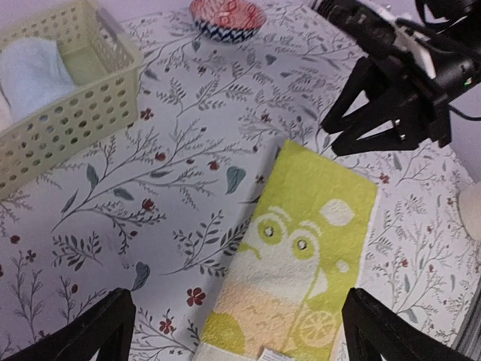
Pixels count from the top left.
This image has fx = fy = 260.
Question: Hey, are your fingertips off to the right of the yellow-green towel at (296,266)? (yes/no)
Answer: No

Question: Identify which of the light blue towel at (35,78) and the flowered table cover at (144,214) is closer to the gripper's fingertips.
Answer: The flowered table cover

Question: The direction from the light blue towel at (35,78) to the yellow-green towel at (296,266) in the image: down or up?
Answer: Down

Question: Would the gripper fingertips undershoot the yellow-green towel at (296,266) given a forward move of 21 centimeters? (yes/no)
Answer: No

